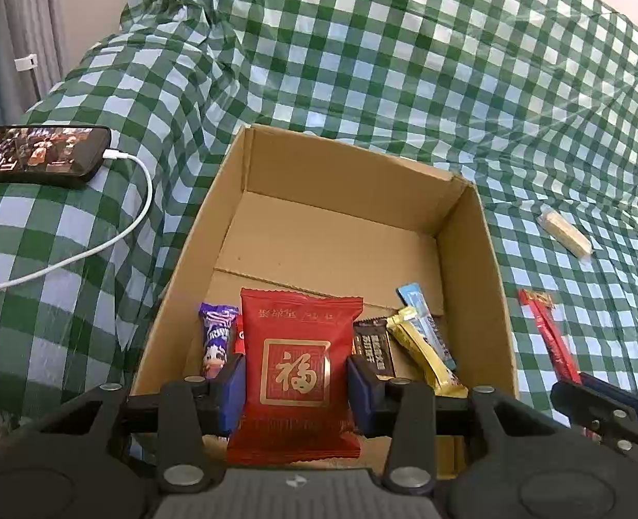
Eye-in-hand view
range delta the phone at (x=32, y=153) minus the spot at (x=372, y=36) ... -331 mm
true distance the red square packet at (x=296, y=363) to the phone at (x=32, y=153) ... 308 mm
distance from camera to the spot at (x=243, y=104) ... 605 mm
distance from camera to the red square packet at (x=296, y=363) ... 142 mm
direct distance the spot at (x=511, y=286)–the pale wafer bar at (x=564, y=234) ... 195 mm
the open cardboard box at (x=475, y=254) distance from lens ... 391 mm
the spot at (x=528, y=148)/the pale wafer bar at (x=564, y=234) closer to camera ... The pale wafer bar at (x=564, y=234)
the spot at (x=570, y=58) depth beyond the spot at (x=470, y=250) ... 185 mm
